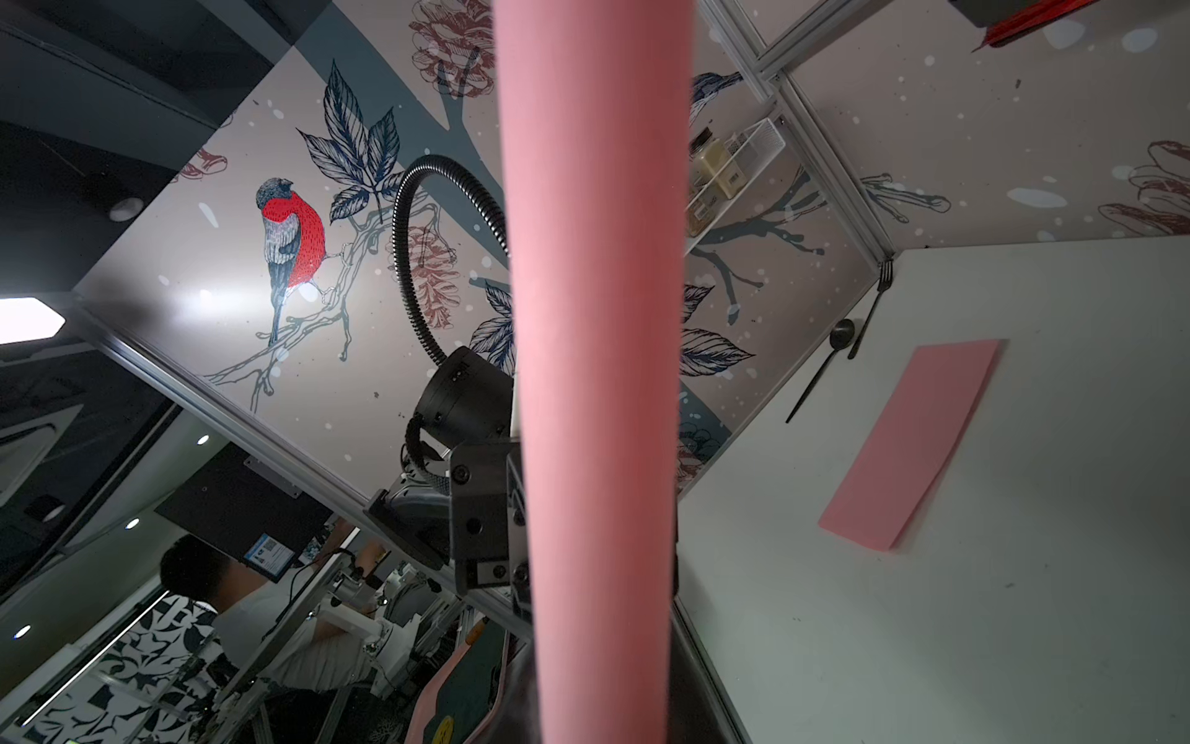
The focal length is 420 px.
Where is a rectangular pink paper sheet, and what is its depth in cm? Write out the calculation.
Pixel: (919, 427)
Edge pixels: (854, 541), (967, 342)
Size in pixels = sqrt((967 - 854)**2 + (541 - 342)**2) = 229 px
Physical size ~ 30.0 cm
Distance = focal length * physical size / size in pixels = 420 * 30.0 / 229 = 55.0 cm
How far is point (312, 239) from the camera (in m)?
0.67
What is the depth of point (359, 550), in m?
0.88
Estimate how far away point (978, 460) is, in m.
0.46
